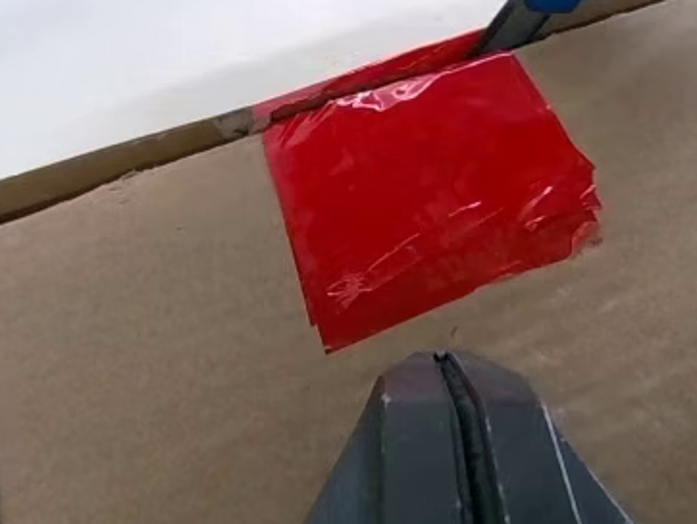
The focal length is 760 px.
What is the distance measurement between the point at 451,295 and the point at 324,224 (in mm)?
23

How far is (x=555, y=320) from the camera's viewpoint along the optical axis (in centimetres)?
10.6

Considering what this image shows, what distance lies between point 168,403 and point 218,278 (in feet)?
0.07

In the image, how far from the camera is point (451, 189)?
0.12 metres

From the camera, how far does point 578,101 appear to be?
0.418 feet

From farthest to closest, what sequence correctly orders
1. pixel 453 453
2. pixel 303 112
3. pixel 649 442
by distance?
1. pixel 303 112
2. pixel 649 442
3. pixel 453 453

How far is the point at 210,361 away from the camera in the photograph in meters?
0.11

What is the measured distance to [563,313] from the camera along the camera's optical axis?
0.11m

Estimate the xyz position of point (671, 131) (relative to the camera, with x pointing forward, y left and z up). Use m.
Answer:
(0.122, -0.052, 0.021)

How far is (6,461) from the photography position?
10.4 centimetres

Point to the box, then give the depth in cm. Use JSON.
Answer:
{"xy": [214, 465], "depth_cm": 10.0}

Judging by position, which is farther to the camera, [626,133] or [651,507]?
[626,133]

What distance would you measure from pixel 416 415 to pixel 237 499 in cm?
3.6

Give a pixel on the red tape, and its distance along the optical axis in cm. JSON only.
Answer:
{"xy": [424, 195], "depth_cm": 11.9}

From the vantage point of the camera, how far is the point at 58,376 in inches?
4.34

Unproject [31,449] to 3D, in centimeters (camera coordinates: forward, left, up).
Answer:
(10.4, 4.3, -2.6)

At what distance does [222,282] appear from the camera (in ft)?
0.38

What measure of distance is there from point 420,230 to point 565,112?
0.03 m

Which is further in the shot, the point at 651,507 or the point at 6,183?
the point at 6,183
